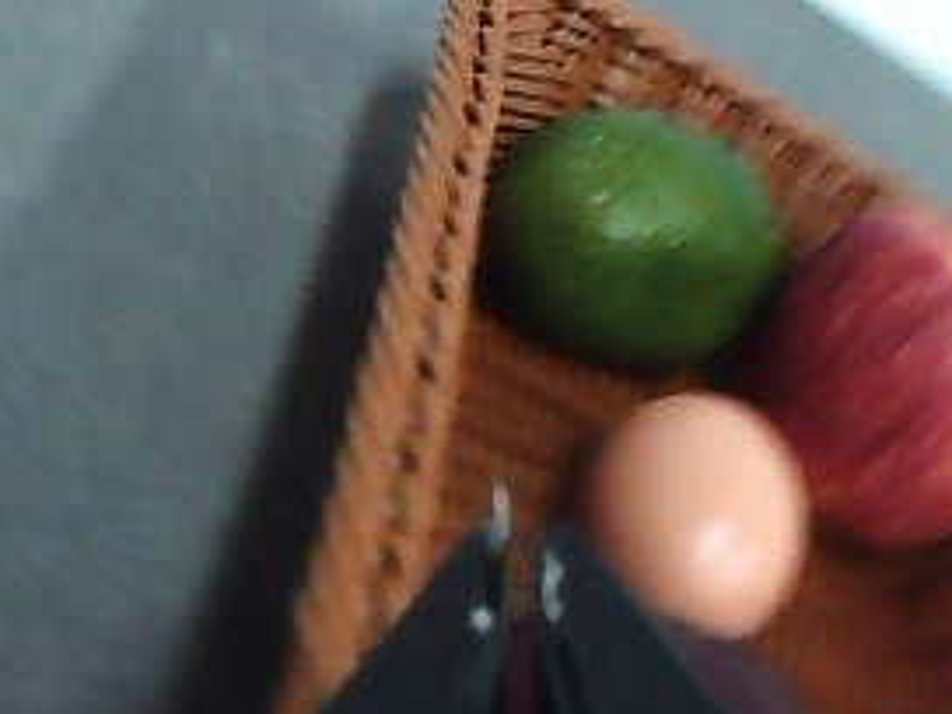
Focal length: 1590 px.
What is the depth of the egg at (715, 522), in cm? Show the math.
True size ~ 4.6 cm
Opposite edges: (619, 427), (790, 597)
Apparent size = sqrt((790 - 619)**2 + (597 - 427)**2) = 241 px
Depth = focal length * true size / apparent size = 1590 * 4.6 / 241 = 30.3 cm
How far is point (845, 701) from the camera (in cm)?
34.2
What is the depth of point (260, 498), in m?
0.301
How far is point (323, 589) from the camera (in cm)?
21.0
